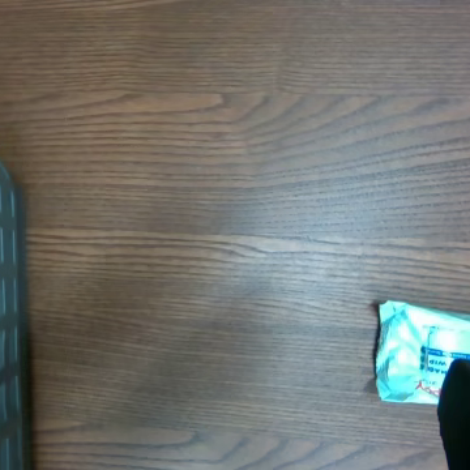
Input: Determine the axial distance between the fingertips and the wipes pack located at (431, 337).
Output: It's 17.6 centimeters.
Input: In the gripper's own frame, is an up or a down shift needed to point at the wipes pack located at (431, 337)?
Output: It's down in the gripper's frame.
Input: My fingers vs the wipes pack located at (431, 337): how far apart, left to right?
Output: Best guess: 17.8 centimeters right.
